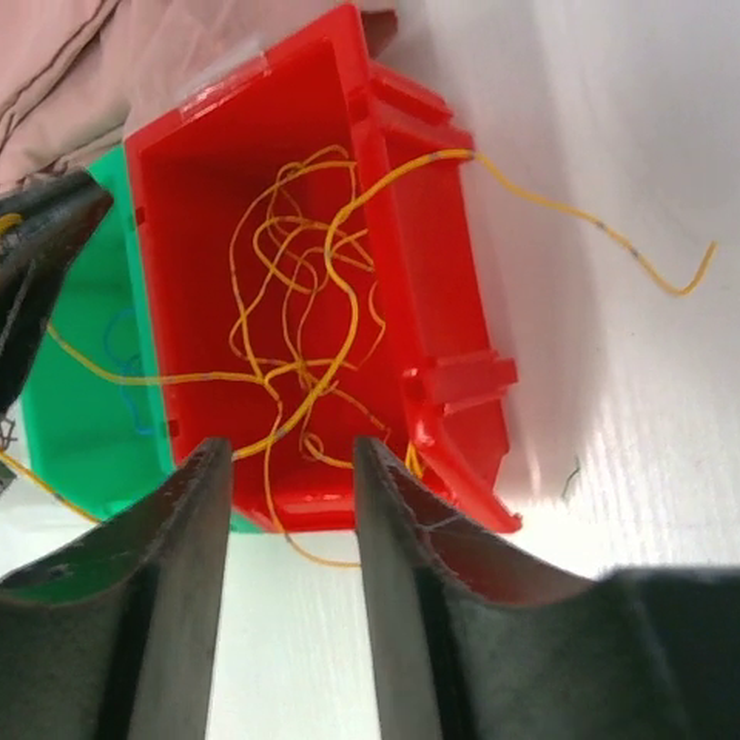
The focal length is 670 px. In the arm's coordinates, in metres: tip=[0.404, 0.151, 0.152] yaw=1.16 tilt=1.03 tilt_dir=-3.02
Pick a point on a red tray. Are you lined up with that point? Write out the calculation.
Red tray: at (310, 99)
Where the gripper would land if it went straight down: (438, 417)
Error right in the image ≈ -0.062 m
Error up in the image ≈ 0.112 m
Image right, in the arm's axes = (cos(yaw), sin(yaw)) = (cos(1.16), sin(1.16)) = (0.399, 0.917)
Image up, in the arm's axes = (-sin(yaw), cos(yaw)) = (-0.917, 0.399)
Move = error right * image right + error up * image up = -0.062 * (0.399, 0.917) + 0.112 * (-0.917, 0.399) = (-0.127, -0.012) m
Goal = tip + move = (0.404, 0.151) + (-0.127, -0.012) = (0.277, 0.139) m
Distance to move = sqrt((-0.127)^2 + (-0.012)^2) = 0.128 m
Lined up (within 0.02 m)? 0.128 >= 0.02, so no
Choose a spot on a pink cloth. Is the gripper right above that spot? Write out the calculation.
Pink cloth: at (28, 76)
Where the gripper would land if it went straight down: (438, 417)
Error right in the image ≈ -0.239 m
Error up in the image ≈ 0.161 m
Image right, in the arm's axes = (cos(yaw), sin(yaw)) = (cos(1.16), sin(1.16)) = (0.399, 0.917)
Image up, in the arm's axes = (-sin(yaw), cos(yaw)) = (-0.917, 0.399)
Move = error right * image right + error up * image up = -0.239 * (0.399, 0.917) + 0.161 * (-0.917, 0.399) = (-0.243, -0.155) m
Goal = tip + move = (0.404, 0.151) + (-0.243, -0.155) = (0.161, -0.004) m
Distance to move = sqrt((-0.243)^2 + (-0.155)^2) = 0.288 m
Lined up (within 0.02 m)? 0.288 >= 0.02, so no
